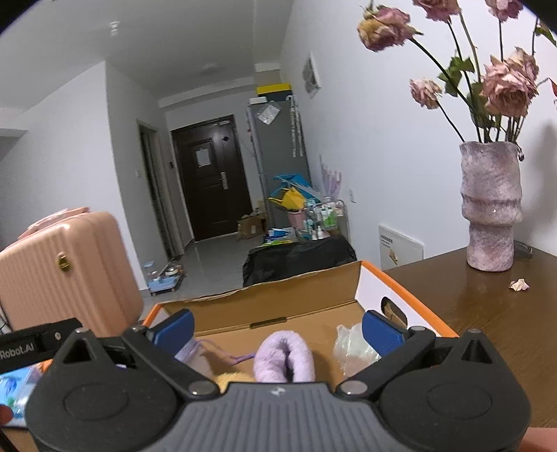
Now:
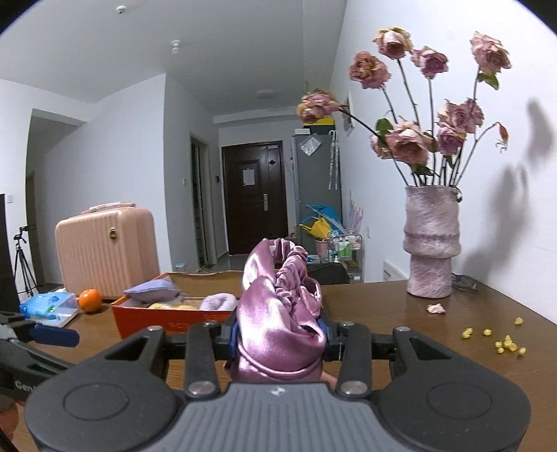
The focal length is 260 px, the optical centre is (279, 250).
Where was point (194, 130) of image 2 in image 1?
[141, 118]
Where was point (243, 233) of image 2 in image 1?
[205, 216]
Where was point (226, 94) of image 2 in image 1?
[171, 74]
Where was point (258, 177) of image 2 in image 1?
[213, 156]
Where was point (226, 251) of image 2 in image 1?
[192, 239]
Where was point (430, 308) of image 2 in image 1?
[514, 285]
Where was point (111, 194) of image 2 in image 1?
[63, 202]
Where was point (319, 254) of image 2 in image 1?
[294, 226]
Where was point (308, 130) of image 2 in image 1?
[264, 98]
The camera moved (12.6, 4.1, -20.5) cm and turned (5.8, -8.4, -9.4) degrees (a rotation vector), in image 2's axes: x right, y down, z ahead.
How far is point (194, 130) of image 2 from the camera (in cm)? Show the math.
Same point in image 1: (141, 118)
Lens distortion: too large to triangulate
Estimated depth ≈ 352.0 cm
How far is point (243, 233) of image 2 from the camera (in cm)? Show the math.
Same point in image 1: (205, 216)
Lens distortion: small
Without the rotation = (205, 216) rotated by (-5.8, 8.4, 9.4) degrees = (249, 235)
Disparity in x = 249 - 243 = 6 px, too small to triangulate
Estimated depth ≈ 501.3 cm
